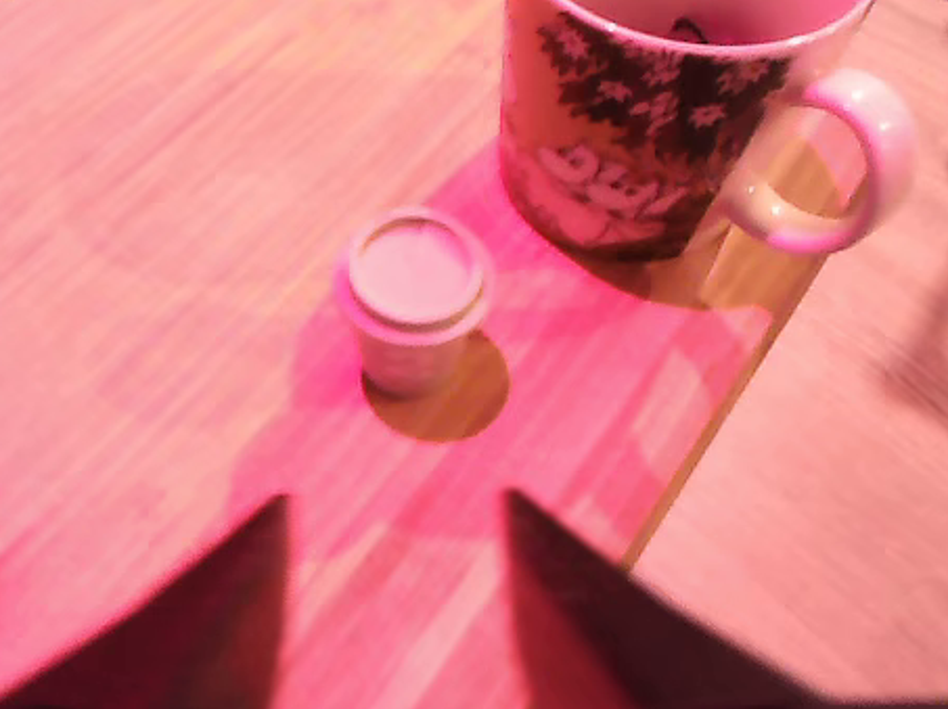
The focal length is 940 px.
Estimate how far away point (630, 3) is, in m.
0.268
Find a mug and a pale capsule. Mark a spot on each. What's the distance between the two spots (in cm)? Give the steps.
Mug: at (664, 55), depth ≈ 19.5 cm
Pale capsule: at (415, 295), depth ≈ 20.9 cm
Gap in the image plane ≈ 7.1 cm
Depth gap = 20.9 − 19.5 = 1.4 cm
Distance = √(gap in the image plane² + depth gap²) = √(7.1² + 1.4²) = 7.2 cm
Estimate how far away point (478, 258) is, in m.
0.212
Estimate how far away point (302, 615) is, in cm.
21.1
